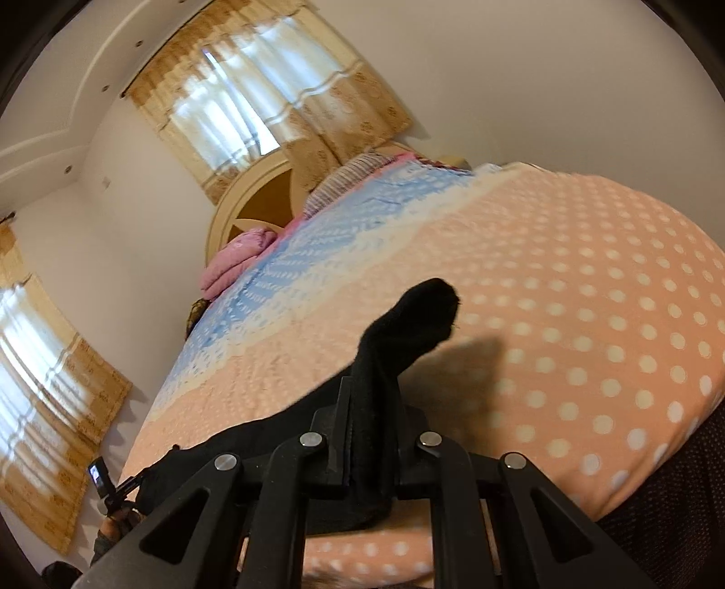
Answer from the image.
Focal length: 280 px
Please report the distance between the lens and point (487, 138).
1) 92.9 cm
2) 162.2 cm
2
What's the camera depth reading for point (459, 430)?
1) 3.6 cm
2) 27.4 cm
3) 7.0 cm
4) 13.9 cm
4
Along the viewing direction, how far away is point (268, 171)?
1) 169.9 cm
2) 338.0 cm
3) 672.4 cm
4) 85.4 cm
1
How far away does point (289, 261) sit from the point where this was shot?
1) 99.5 cm
2) 58.4 cm
3) 169.5 cm
1
In this picture, how far from the camera is point (447, 447)?
1) 3.2 cm
2) 4.8 cm
3) 2.1 cm
4) 7.2 cm
4
